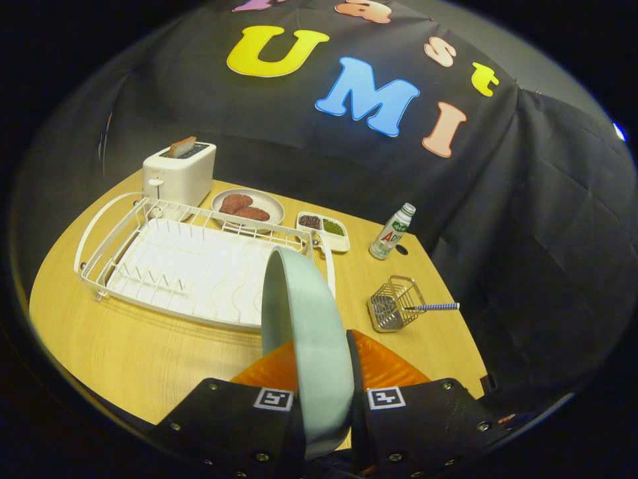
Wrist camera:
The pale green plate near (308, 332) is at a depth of 4 in.
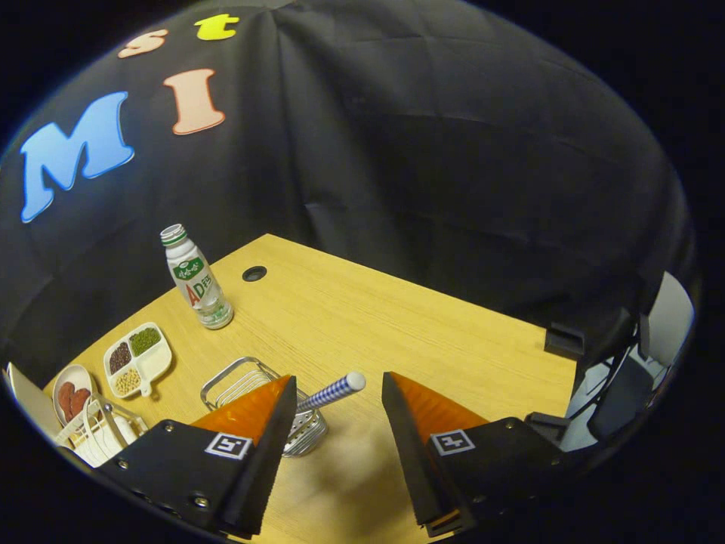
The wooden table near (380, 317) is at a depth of 15 in.
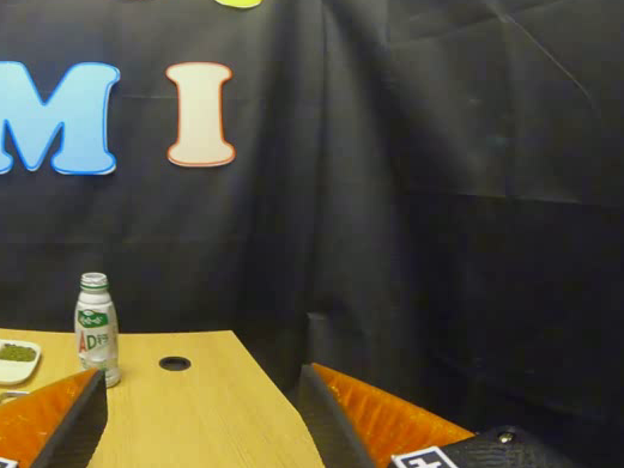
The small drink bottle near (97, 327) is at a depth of 18 in.
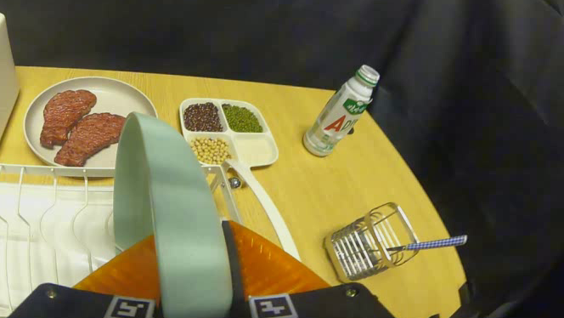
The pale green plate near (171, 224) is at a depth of 4 in.
